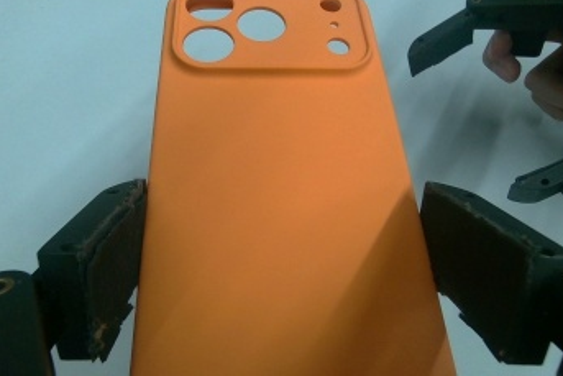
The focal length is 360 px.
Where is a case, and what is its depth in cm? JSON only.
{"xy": [274, 161], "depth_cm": 8.7}
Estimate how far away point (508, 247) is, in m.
0.06
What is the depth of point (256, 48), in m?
0.10
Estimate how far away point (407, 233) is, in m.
0.08
